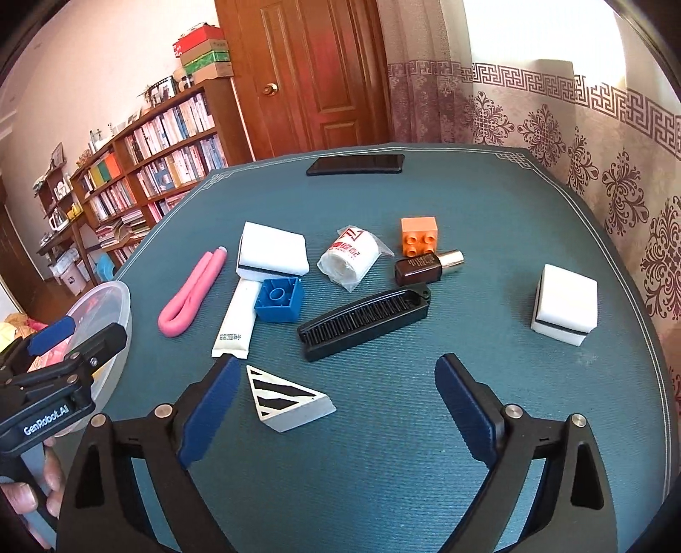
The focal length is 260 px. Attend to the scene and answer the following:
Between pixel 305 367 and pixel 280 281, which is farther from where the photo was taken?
pixel 280 281

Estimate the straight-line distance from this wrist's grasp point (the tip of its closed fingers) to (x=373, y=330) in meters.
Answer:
0.055

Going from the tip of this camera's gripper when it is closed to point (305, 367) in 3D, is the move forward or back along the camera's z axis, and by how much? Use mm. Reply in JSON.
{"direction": "forward", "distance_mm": 49}

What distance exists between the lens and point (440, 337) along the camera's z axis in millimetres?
174

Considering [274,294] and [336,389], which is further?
[274,294]

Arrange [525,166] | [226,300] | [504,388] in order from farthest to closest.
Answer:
[525,166]
[226,300]
[504,388]

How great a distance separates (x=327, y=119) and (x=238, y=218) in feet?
3.469

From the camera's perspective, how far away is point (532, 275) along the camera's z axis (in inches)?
7.51

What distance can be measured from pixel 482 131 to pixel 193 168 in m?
1.387

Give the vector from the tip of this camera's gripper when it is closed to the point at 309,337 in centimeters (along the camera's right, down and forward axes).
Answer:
(-2.0, 0.2, 5.2)

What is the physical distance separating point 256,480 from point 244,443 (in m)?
0.027

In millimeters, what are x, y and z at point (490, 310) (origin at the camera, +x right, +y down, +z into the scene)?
(121, 21, 178)

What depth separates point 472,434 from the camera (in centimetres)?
6.9

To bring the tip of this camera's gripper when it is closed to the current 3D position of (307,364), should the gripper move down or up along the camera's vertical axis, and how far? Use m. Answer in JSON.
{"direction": "down", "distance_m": 0.021}

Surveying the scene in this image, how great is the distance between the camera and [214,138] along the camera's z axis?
1078 millimetres

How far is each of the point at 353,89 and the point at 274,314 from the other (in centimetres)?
126.0

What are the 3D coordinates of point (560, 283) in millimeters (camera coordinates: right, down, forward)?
(169, 0, 142)

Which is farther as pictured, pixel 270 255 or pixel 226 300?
pixel 226 300

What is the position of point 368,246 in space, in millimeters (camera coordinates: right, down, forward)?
(27, -31, 211)

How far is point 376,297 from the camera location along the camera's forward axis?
7.56 inches

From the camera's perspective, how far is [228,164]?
1.111 metres

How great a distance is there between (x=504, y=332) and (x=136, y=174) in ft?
6.208

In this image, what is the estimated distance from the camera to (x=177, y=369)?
19.2cm

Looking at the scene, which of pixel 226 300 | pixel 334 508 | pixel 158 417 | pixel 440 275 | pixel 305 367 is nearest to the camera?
pixel 158 417

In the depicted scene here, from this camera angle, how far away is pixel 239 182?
486 mm

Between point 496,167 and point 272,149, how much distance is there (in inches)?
47.98

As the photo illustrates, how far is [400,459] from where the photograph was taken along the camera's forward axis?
0.123 meters
